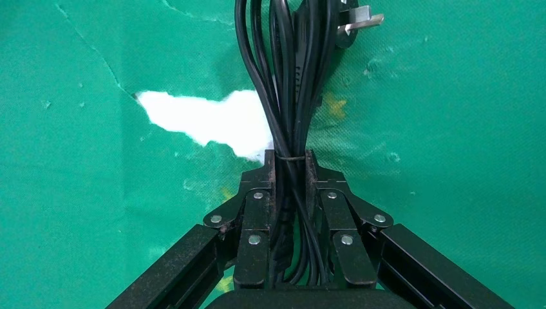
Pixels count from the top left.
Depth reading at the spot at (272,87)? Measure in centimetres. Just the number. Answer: 13
